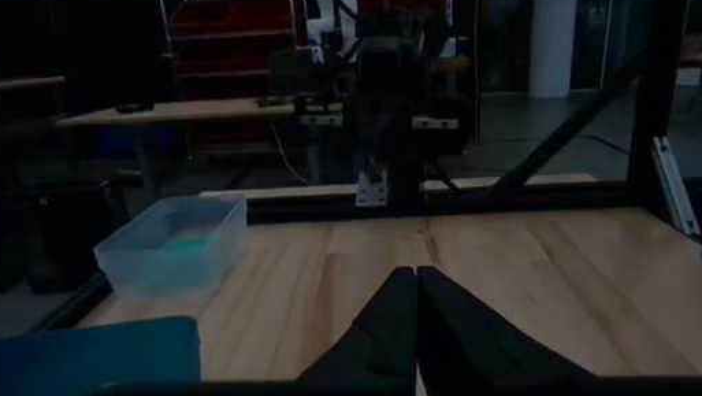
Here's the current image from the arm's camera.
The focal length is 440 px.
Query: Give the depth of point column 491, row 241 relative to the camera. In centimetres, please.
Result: 58.5
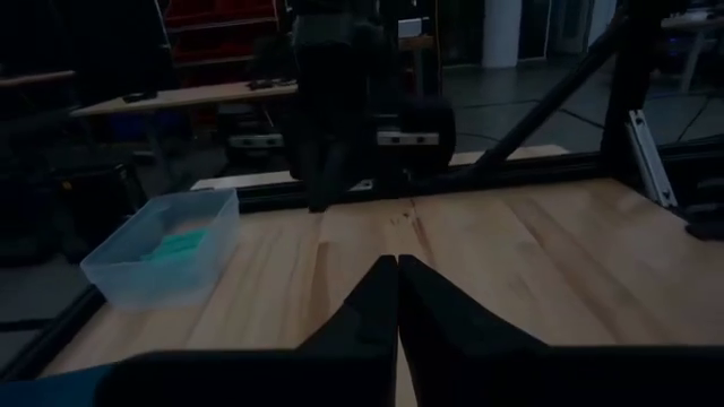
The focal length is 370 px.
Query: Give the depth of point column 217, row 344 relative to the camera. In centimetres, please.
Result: 35.3
